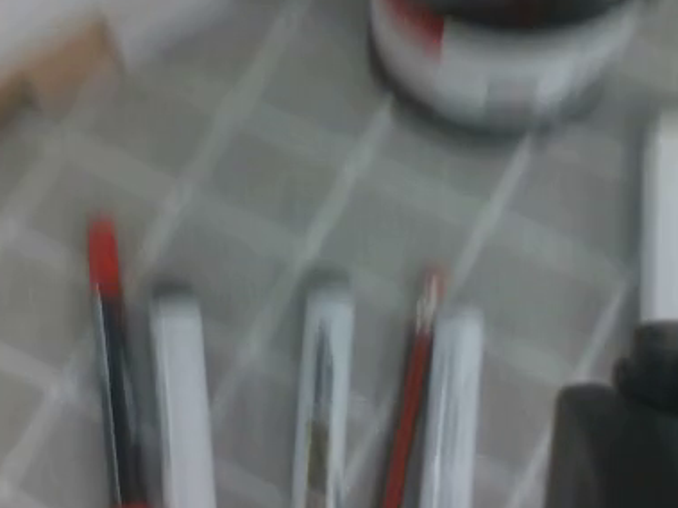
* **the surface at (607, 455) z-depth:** 4 inches.
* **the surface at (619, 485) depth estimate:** 4 inches.
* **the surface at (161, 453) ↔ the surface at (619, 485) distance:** 10 inches.
